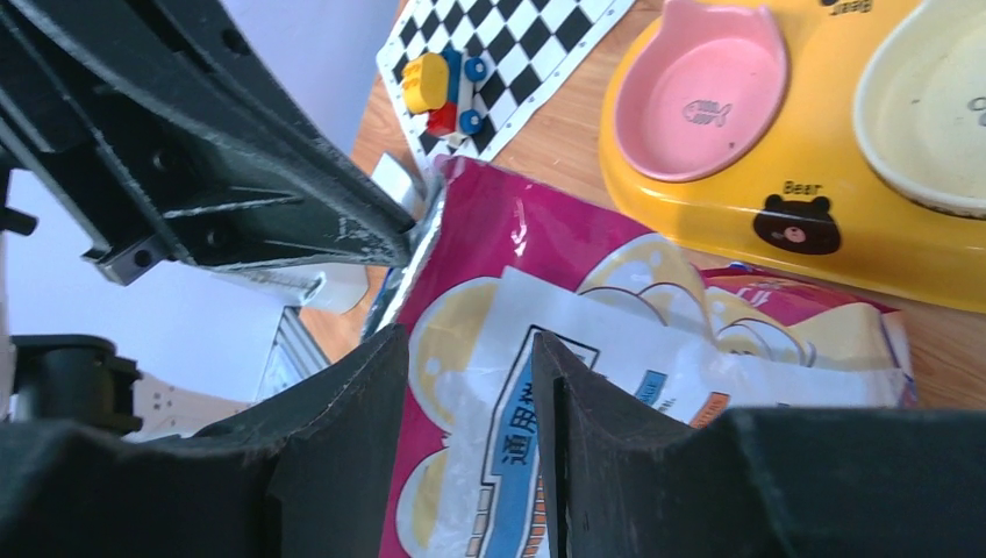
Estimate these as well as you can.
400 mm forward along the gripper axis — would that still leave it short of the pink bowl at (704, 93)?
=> no
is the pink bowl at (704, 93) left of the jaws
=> no
